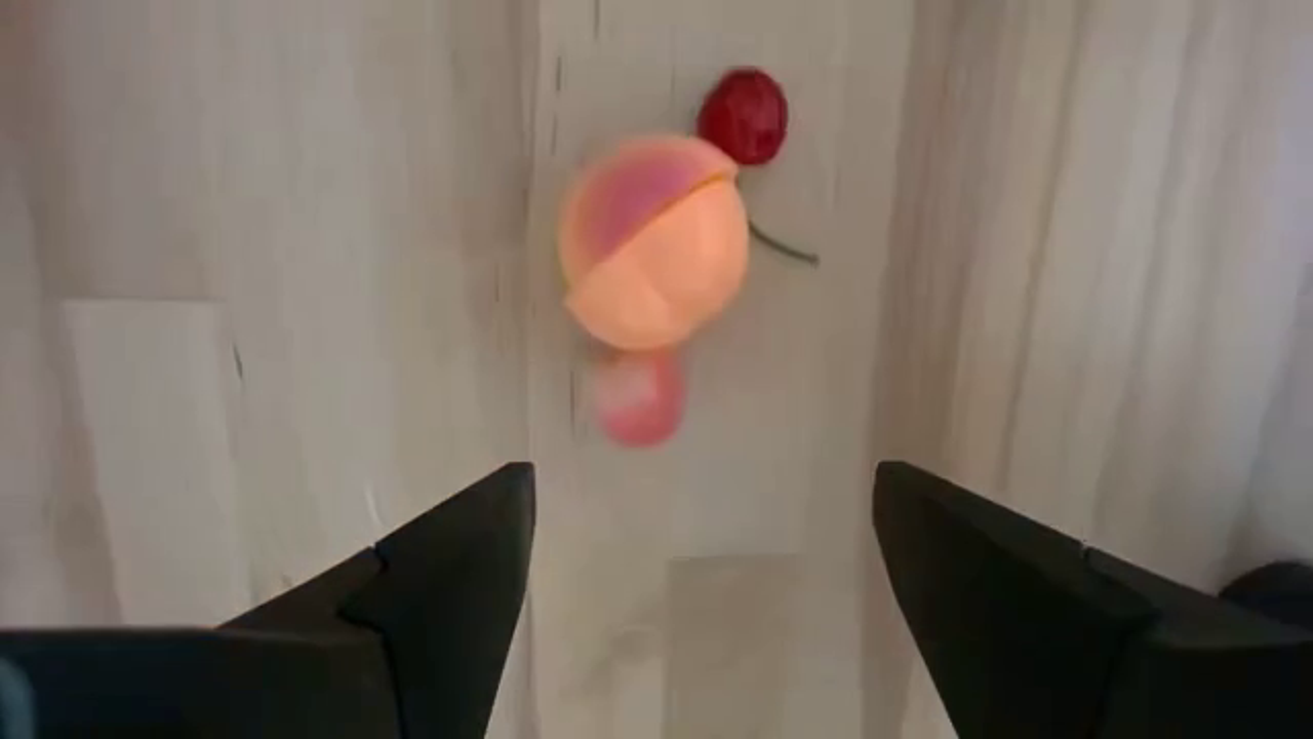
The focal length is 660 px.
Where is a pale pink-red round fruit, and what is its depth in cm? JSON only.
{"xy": [637, 378], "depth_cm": 19.8}
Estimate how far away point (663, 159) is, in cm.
16.5
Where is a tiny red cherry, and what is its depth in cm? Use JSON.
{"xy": [745, 105], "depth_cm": 17.8}
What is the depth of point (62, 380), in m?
0.197
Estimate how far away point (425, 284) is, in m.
0.200
